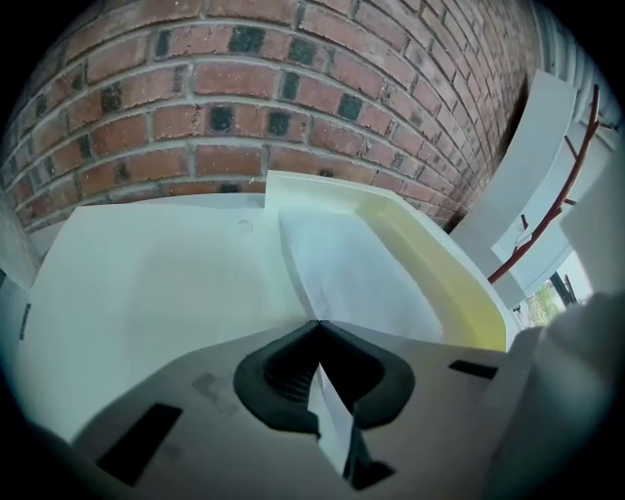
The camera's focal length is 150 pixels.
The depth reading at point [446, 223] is 77.8 cm.
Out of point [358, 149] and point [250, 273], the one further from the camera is point [358, 149].
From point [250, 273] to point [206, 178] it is 18.5 cm.
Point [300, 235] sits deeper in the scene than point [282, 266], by 2.8 cm.
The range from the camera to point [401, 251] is 18.9 cm.
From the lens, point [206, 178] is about 18.9 cm away.
